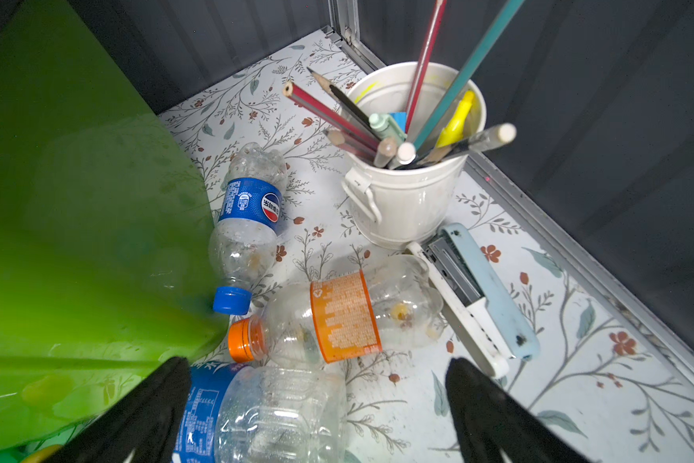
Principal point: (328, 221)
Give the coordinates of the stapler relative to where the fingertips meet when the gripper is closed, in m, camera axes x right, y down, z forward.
(0.124, 0.000, 0.104)
